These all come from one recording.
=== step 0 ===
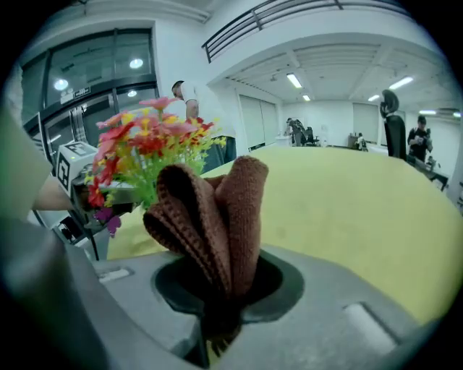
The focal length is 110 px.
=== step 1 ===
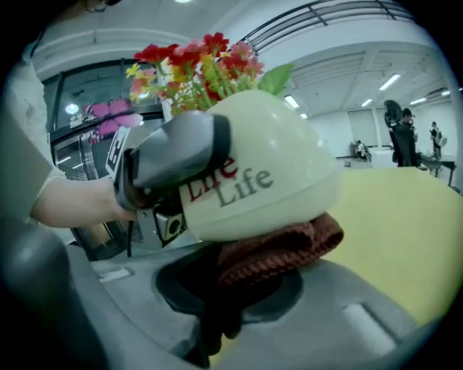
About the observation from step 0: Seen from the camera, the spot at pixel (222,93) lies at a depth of 8.1 feet.
